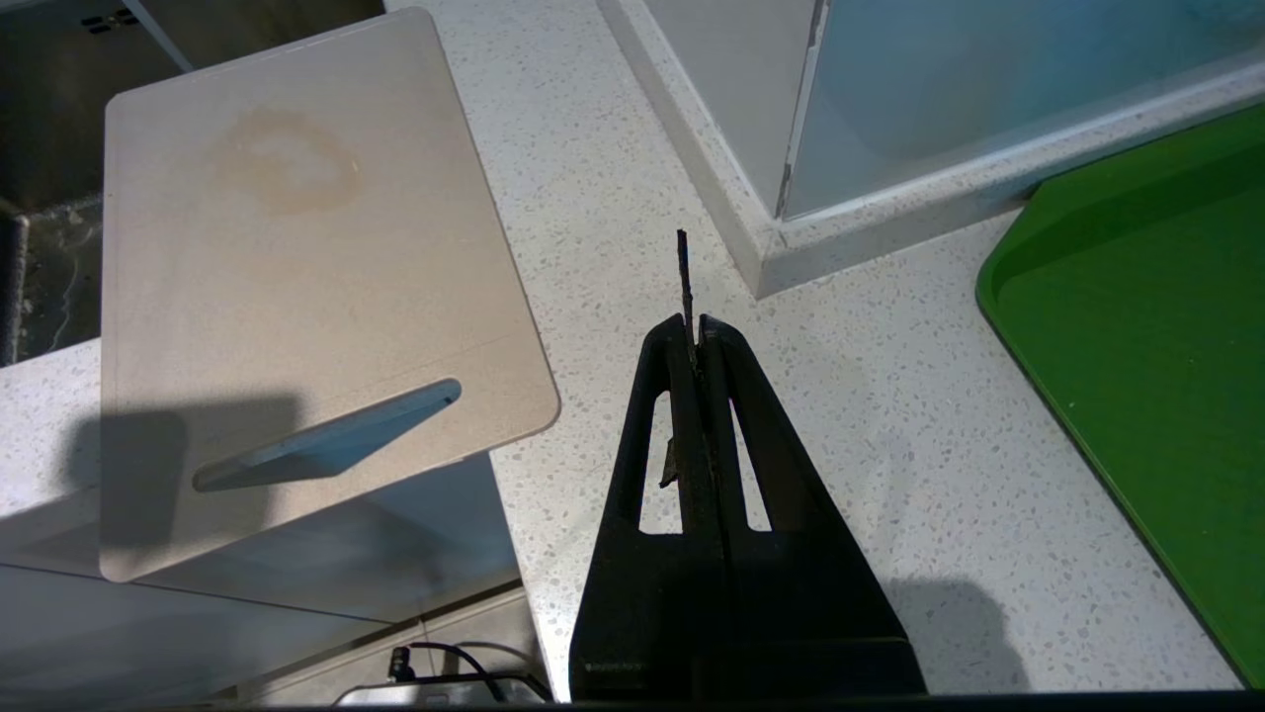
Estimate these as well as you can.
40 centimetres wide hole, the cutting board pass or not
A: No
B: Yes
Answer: B: Yes
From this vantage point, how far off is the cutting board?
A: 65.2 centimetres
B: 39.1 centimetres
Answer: B: 39.1 centimetres
